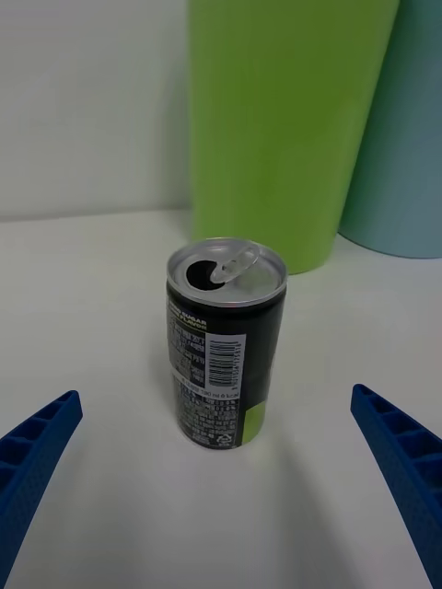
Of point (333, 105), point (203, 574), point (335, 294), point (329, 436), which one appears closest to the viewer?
point (203, 574)

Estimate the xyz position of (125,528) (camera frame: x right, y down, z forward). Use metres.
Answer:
(-0.043, 0.106, 0.164)

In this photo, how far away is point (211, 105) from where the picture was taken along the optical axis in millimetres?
272

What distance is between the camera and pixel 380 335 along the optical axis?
0.923 feet

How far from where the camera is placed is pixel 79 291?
32.1 cm

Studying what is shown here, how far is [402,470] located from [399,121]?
0.31 meters

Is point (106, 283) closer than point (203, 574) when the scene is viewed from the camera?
No

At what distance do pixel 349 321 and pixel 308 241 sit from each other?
0.08 meters

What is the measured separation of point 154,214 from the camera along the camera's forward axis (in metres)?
0.45

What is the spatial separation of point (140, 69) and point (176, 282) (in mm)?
321

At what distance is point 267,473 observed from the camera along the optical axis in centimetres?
18.7

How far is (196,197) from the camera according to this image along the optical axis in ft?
1.12

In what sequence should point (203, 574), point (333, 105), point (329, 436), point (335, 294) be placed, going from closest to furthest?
point (203, 574), point (329, 436), point (333, 105), point (335, 294)

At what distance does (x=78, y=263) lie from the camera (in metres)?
0.36

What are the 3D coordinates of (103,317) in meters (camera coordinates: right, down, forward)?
(-0.094, 0.017, 0.293)

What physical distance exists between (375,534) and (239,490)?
0.06 metres

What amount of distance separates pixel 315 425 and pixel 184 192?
33.4 cm

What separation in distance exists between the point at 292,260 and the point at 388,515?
8.55 inches

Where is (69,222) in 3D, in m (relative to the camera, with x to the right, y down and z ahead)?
(-0.179, -0.088, 0.429)

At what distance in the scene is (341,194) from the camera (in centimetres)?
32.1

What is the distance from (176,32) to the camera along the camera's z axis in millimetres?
355

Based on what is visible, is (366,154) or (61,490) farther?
(366,154)
